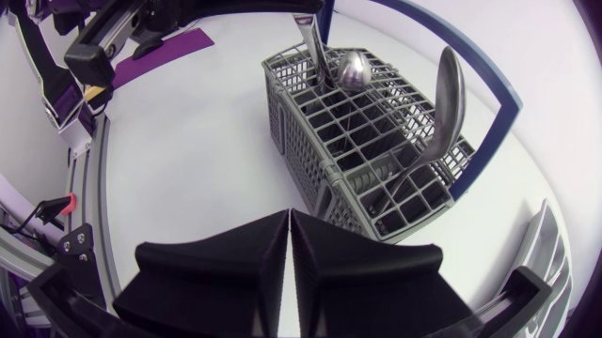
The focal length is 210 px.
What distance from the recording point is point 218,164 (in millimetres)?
283

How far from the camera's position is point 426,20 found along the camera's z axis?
0.247 ft

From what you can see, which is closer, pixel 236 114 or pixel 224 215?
pixel 224 215

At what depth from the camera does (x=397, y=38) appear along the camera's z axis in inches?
23.91

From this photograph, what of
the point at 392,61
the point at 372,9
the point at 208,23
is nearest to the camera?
the point at 392,61

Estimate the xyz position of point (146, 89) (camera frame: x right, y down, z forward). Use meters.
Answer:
(-0.351, -0.165, 0.408)

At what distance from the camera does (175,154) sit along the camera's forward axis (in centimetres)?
29.3

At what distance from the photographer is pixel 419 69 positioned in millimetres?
482

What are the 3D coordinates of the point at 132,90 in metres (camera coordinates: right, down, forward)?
(-0.407, -0.173, 0.412)

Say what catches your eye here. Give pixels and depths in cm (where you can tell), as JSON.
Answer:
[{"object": "flat handle", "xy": [310, 34], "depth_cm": 12.8}, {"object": "basket", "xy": [362, 141]}, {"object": "spoon", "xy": [447, 89]}]

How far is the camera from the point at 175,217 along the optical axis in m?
0.234

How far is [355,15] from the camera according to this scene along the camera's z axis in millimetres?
706

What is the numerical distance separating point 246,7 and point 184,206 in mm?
236

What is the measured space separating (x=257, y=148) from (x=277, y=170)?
1.85 inches

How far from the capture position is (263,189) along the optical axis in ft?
0.862

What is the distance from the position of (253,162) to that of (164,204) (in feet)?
0.449

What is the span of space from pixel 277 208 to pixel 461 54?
0.758 ft

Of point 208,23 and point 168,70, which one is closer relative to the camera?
point 168,70
